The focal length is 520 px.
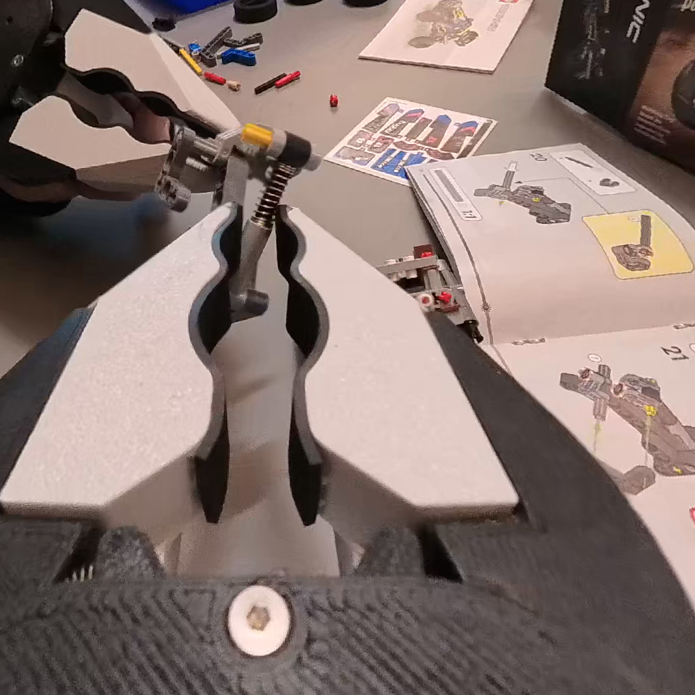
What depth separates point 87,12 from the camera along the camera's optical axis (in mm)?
179

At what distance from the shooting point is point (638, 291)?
0.24 m

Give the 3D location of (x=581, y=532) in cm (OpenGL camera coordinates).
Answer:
(2.6, -2.0, -7.1)

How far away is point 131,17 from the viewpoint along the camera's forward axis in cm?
17.6

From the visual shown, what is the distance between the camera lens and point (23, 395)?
72mm

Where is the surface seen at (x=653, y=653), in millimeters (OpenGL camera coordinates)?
(28, -28, -63)

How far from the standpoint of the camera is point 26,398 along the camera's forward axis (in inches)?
2.84

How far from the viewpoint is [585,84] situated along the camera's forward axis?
0.32 m

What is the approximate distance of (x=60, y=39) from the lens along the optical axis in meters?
0.18

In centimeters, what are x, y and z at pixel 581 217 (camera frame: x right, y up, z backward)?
(10.5, 6.4, -26.0)

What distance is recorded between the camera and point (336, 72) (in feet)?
1.26

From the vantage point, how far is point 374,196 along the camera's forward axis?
298 millimetres
